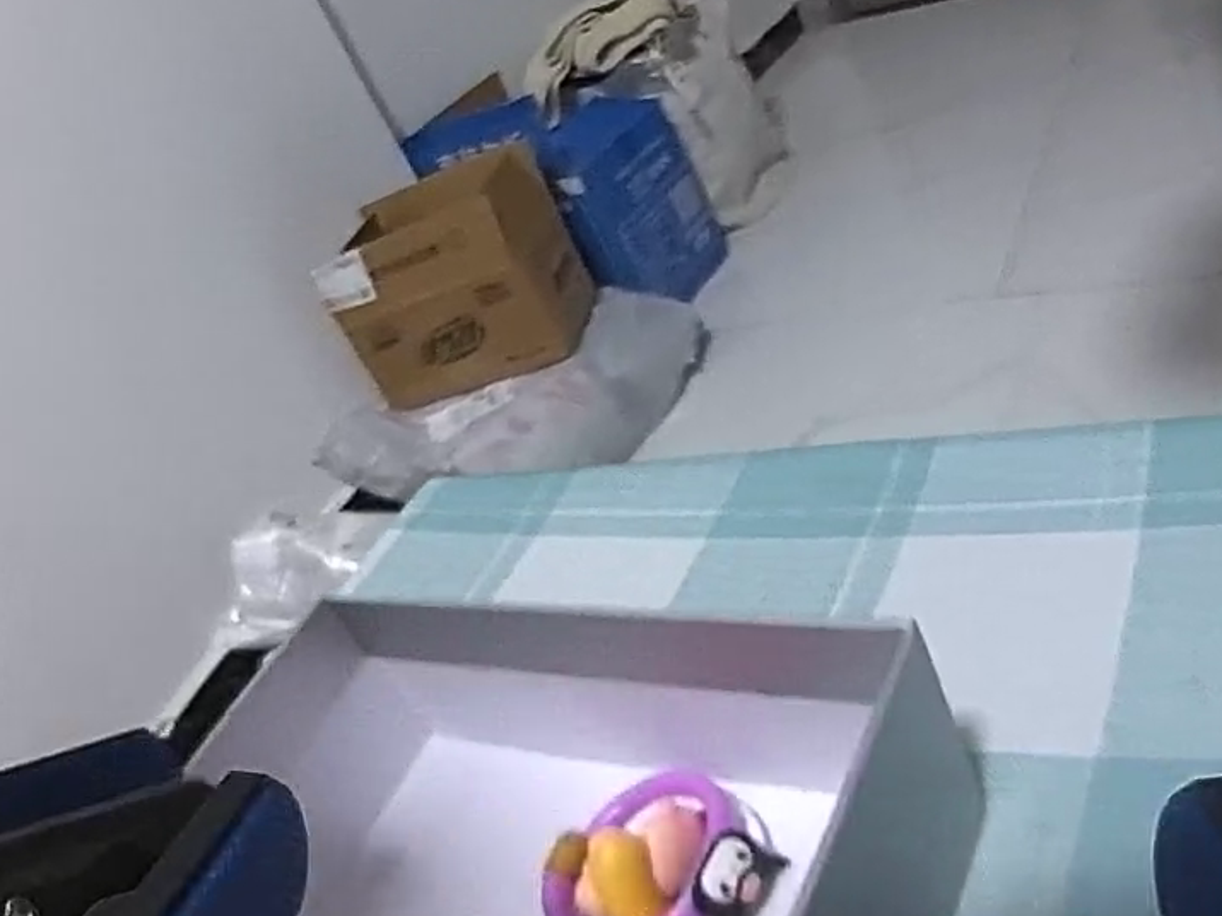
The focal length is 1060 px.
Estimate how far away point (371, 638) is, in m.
0.29
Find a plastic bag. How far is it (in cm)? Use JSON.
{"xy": [590, 409], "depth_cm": 117.5}
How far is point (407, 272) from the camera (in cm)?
115.1
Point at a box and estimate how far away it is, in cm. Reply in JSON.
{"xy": [457, 286], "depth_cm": 115.7}
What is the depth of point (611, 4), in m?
1.41
